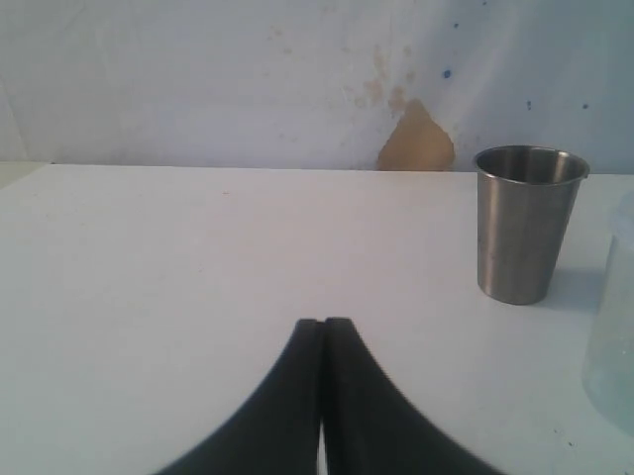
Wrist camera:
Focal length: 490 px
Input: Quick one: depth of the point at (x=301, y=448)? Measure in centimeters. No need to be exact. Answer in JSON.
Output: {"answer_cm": 7}
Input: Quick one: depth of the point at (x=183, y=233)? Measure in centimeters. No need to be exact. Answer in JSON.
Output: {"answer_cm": 56}
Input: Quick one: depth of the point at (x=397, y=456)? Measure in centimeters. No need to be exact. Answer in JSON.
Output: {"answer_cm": 6}
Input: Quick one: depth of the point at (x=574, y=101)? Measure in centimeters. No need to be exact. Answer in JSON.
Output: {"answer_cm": 62}
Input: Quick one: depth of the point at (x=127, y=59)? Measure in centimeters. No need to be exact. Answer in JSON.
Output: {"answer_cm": 68}
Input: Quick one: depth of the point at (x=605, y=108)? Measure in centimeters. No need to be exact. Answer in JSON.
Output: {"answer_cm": 62}
